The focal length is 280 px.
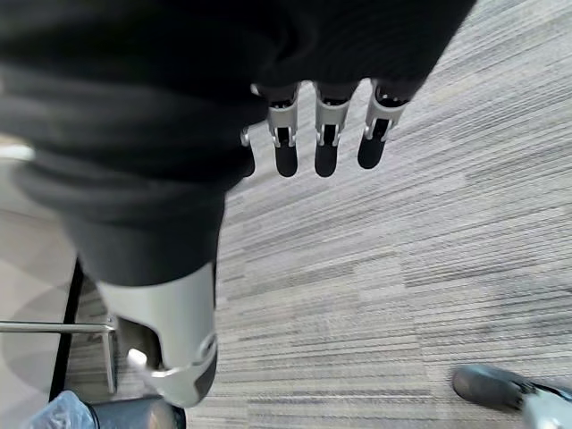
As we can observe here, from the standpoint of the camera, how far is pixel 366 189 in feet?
2.206

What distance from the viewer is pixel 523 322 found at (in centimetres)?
47.2

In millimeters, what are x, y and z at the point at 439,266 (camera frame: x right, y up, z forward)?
(329, -78, 556)

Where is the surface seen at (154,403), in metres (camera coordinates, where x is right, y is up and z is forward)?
(-0.326, -0.480, 0.761)

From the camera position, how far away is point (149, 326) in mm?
75

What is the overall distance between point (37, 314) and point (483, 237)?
1.646 m

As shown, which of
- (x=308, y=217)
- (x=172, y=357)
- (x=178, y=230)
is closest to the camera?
(x=178, y=230)

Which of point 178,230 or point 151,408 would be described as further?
point 151,408

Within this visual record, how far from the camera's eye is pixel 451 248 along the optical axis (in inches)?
21.78

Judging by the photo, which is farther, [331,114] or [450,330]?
[450,330]

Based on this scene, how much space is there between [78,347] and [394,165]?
1442 mm

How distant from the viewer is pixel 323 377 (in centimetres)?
62.1

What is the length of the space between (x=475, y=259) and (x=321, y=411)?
17.53 inches

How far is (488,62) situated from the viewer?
1.975 ft

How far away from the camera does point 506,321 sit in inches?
19.11

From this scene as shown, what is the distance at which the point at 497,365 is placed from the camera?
1.560 ft

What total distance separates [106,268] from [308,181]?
73.2 centimetres

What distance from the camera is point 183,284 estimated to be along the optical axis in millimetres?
72

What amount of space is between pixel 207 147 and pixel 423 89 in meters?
0.772

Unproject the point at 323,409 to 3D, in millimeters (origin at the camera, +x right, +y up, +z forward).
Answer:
(107, -394, 605)

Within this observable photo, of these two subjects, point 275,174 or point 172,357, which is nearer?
point 172,357

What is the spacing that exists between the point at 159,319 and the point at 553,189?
2.232ft

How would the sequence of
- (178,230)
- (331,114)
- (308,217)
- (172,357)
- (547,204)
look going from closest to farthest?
1. (178,230)
2. (172,357)
3. (331,114)
4. (547,204)
5. (308,217)
